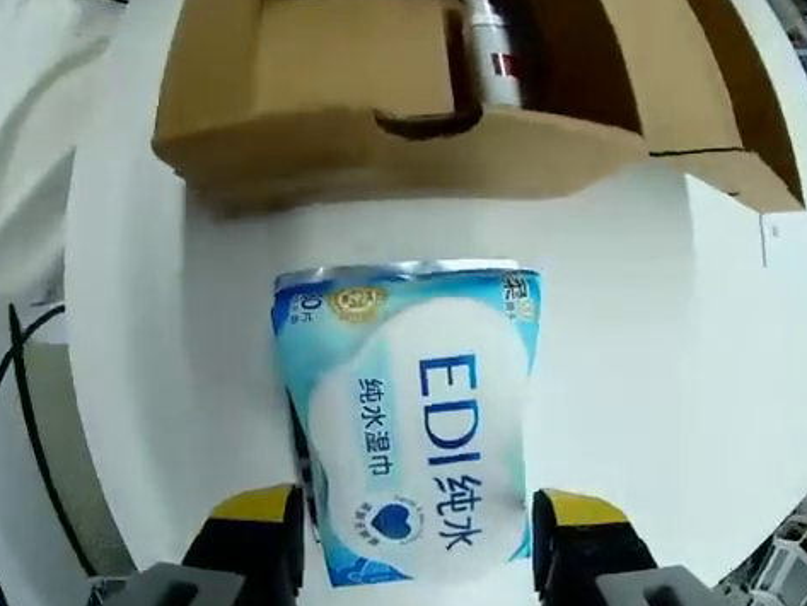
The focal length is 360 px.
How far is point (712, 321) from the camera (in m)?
0.212
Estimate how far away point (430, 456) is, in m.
0.113
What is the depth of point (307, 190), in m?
0.139
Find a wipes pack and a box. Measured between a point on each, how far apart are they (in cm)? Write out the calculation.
Wipes pack: at (405, 359), depth ~ 11.0 cm
Box: at (265, 58), depth ~ 14.7 cm
Offset in the image plane ~ 18.0 cm
Depth offset = 14.7 - 11.0 = 3.7 cm
Straight-line distance = sqrt(offset in the image plane**2 + depth offset**2) = sqrt(18.0**2 + 3.7**2) = 18.4 cm
